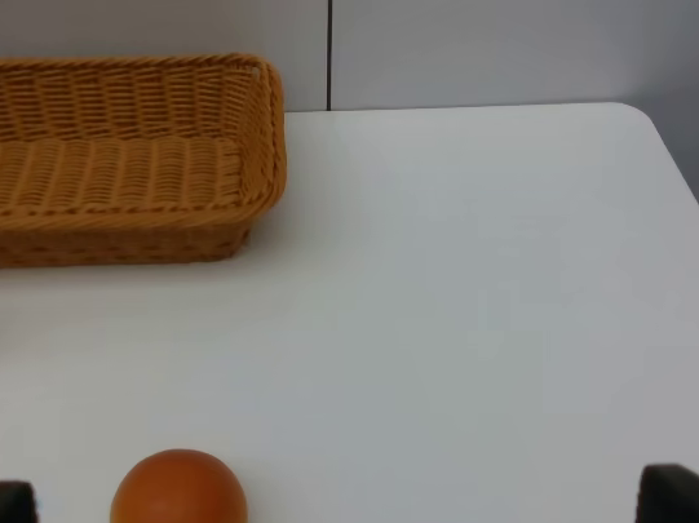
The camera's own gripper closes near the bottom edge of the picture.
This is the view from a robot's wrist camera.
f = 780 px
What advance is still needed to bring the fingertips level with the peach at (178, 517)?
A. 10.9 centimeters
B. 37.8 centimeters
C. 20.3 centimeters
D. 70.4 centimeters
C
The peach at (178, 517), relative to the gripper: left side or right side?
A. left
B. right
A
